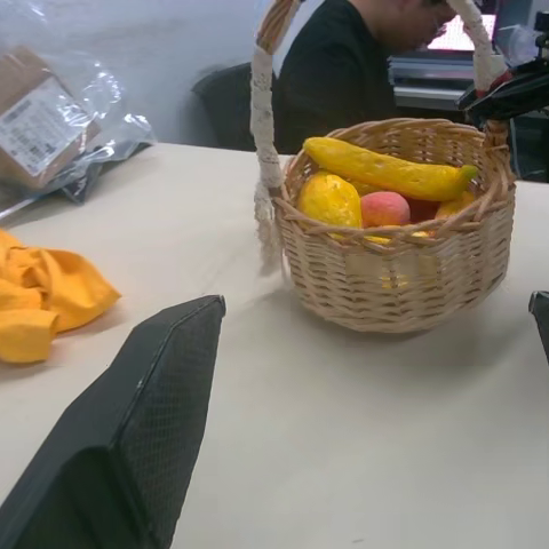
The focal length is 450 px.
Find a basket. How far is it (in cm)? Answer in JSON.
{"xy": [391, 279], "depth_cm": 31.9}
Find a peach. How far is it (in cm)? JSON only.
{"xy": [384, 208], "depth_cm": 39.3}
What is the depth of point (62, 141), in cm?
63.7
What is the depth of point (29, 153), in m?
0.616
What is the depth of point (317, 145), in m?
0.420
